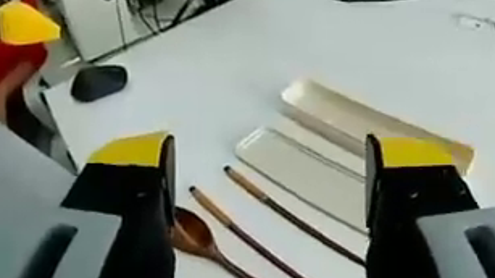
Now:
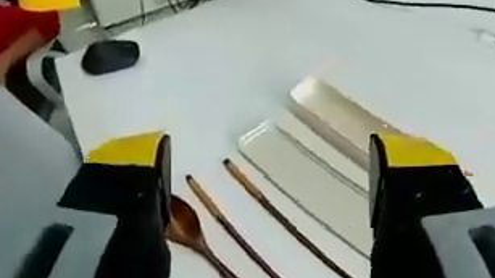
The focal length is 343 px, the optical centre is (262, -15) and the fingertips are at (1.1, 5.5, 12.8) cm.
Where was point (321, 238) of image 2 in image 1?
[335, 231]
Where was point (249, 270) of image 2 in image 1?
[267, 271]
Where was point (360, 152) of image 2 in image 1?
[360, 145]
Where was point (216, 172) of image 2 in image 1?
[219, 180]
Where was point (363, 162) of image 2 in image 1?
[363, 156]
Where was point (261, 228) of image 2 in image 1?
[271, 229]
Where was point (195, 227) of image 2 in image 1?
[207, 236]
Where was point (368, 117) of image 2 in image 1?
[363, 109]
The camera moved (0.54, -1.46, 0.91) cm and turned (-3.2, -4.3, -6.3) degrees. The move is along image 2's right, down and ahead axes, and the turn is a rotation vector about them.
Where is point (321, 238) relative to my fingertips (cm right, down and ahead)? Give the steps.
Same point in image 1: (335, 231)
Lens distortion: too large to triangulate
Depth: about 24.3 cm
Right of the camera: about 5.3 cm
Down from the camera: about 22.7 cm
From the fingertips = (right, down, depth) - fingertips = (5.3, 22.7, 24.3) - (1.1, 5.5, 12.8) = (4.2, 17.2, 11.5) cm
Would the fingertips close on that exact spot? no
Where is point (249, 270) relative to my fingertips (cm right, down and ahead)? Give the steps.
Same point in image 1: (267, 271)
Lens distortion: too large to triangulate
Depth: about 21.6 cm
Right of the camera: about -1.2 cm
Down from the camera: about 24.3 cm
From the fingertips = (right, down, depth) - fingertips = (-1.2, 24.3, 21.6) - (1.1, 5.5, 12.8) = (-2.3, 18.8, 8.8) cm
Would the fingertips close on that exact spot? no
